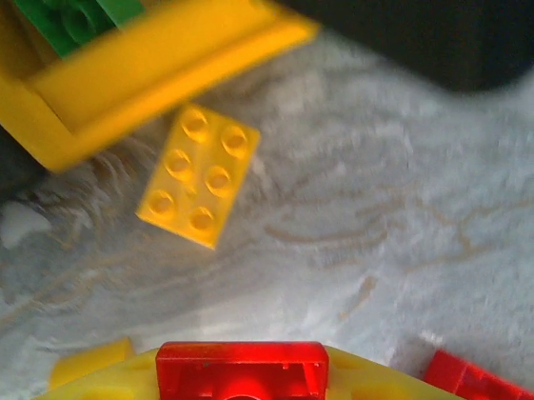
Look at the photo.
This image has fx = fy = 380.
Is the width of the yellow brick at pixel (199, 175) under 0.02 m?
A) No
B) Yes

A)

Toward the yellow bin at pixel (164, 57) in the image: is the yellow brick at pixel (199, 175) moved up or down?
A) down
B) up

B)

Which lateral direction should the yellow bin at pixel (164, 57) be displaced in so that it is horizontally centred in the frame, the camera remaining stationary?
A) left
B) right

B)

